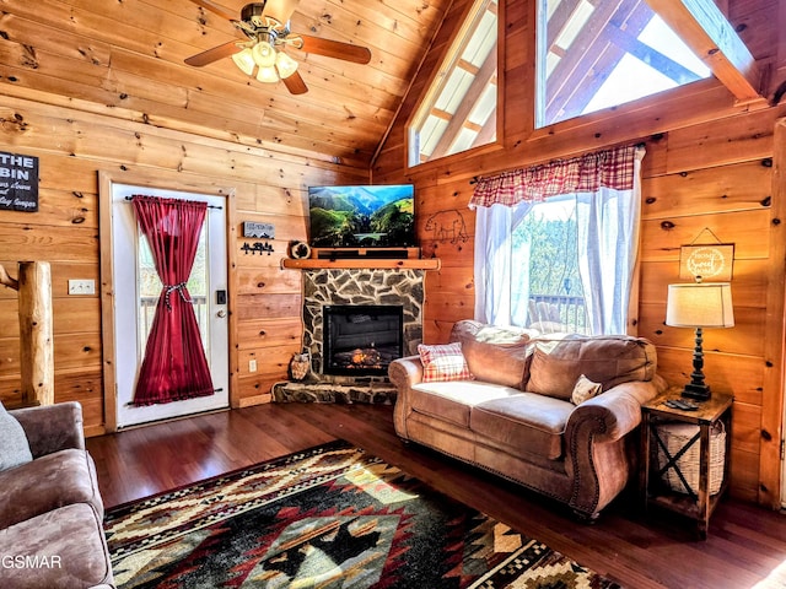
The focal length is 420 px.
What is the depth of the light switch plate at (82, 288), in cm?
340.0
